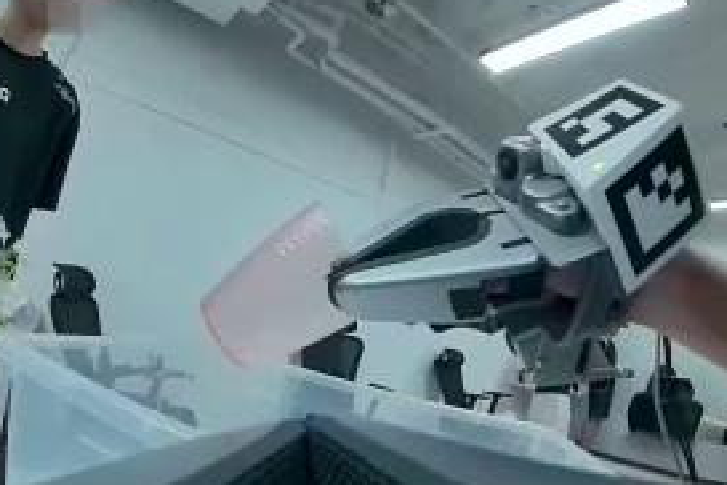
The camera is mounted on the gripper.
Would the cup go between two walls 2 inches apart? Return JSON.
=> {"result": false}
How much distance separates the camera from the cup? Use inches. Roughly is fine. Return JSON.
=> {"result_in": 9}
